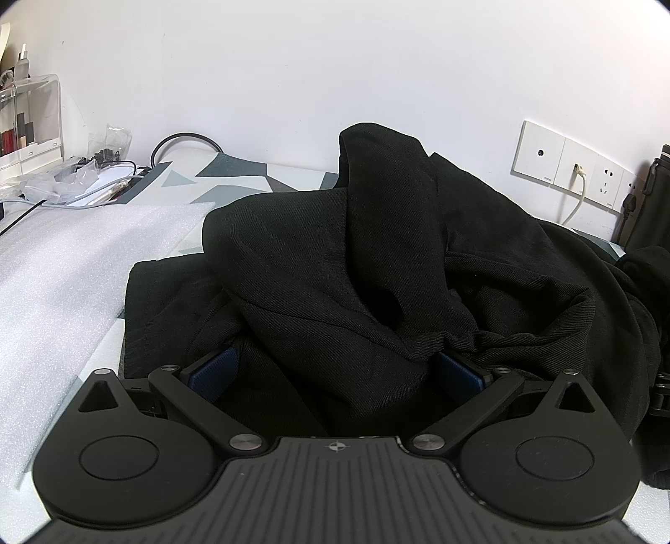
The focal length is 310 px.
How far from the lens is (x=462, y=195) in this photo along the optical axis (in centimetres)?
22.9

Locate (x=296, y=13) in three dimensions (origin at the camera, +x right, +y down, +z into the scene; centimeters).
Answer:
(-6.2, -39.0, 33.0)

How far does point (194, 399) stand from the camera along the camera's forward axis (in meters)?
0.076

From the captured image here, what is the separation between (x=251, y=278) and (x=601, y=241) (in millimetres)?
627

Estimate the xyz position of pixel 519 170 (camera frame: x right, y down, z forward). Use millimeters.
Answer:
(301, -178, 432)

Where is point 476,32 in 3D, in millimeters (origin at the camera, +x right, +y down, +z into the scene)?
(206, -366, 317)

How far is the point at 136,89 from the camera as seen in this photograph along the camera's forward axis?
39.6 centimetres

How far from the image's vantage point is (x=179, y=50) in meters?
0.360

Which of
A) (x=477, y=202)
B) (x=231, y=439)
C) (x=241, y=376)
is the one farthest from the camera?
(x=477, y=202)

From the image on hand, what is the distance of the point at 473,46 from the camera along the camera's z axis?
1.092 feet

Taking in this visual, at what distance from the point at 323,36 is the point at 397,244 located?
0.405 meters

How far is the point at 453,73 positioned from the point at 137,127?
554 mm

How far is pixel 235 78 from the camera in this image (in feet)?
1.294

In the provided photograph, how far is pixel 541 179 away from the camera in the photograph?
431 mm

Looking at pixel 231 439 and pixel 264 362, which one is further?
pixel 264 362

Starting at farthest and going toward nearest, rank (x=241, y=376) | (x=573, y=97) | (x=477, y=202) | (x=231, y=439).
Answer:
(x=573, y=97) → (x=477, y=202) → (x=241, y=376) → (x=231, y=439)

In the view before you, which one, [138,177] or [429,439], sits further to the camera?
[138,177]

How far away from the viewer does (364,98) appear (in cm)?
40.4

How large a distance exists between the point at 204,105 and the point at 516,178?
0.535m

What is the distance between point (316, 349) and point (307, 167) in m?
0.410

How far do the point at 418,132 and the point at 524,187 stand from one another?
20.8 cm

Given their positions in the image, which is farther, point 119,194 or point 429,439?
point 119,194

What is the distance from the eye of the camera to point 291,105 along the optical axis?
418 mm
